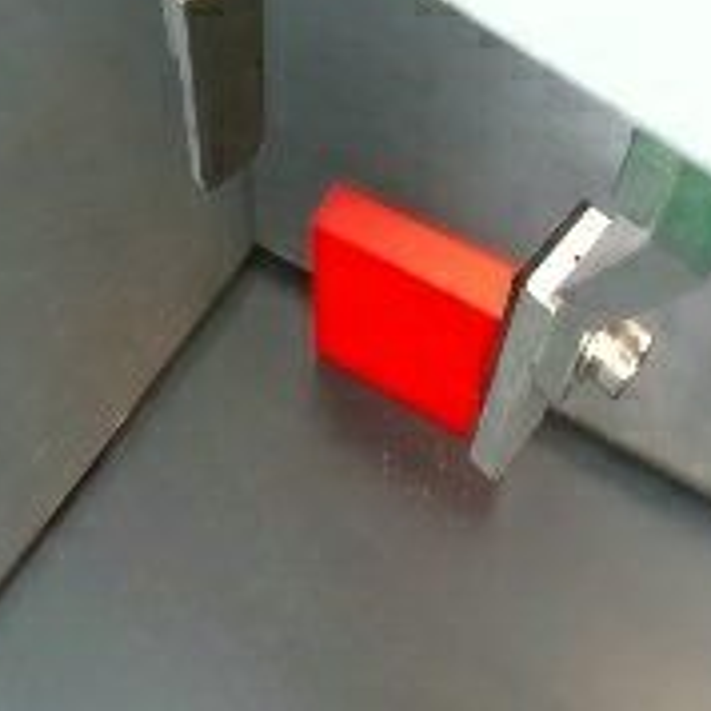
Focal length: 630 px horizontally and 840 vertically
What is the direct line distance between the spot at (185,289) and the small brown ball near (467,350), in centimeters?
This image doesn't seem to have a small brown ball in it.
Distance of the red block near (413,301) from the lens, in centimeters?
26.4 cm
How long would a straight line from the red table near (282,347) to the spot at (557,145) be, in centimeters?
I don't see the red table anywhere in the frame.
